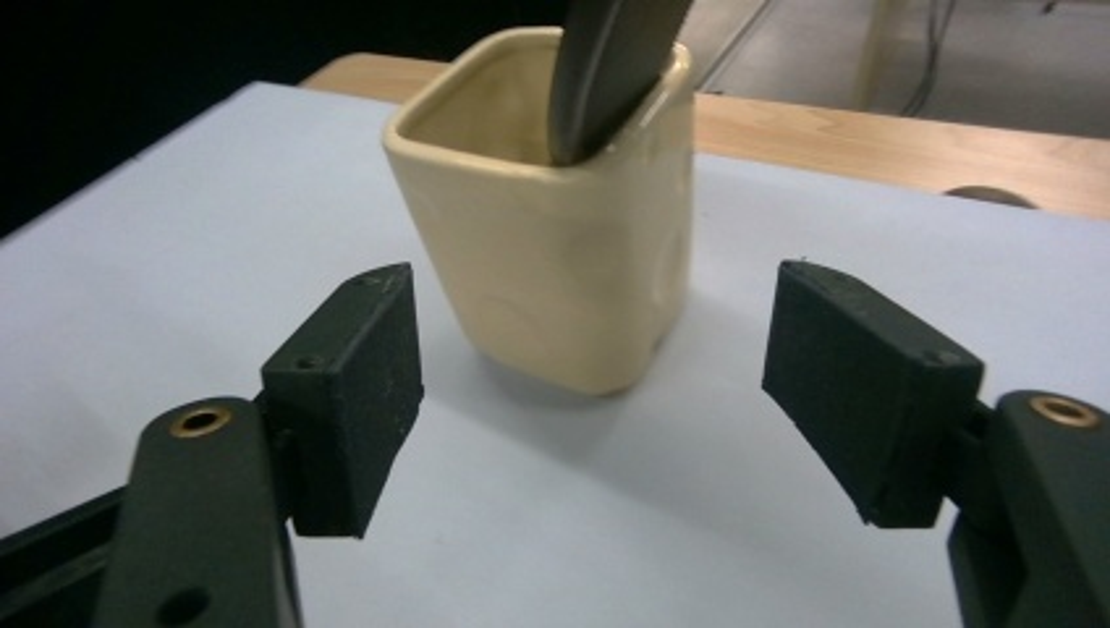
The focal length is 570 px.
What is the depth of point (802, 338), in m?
0.096
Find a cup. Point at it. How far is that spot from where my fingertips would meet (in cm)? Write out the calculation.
Where the fingertips would meet: at (599, 346), depth ≈ 11.2 cm
Cup: at (556, 247), depth ≈ 16.2 cm
Forward = object depth − fingertip depth = 16.2 − 11.2 = 5.0 cm
Right of the fingertips ≈ -0.8 cm
Down from the fingertips ≈ -2.5 cm
Distance = √(forward² + right² + down²) = √(5.0² + (-0.8)² + (-2.5)²) = 5.6 cm
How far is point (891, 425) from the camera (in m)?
0.075
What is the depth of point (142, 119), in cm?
96.3
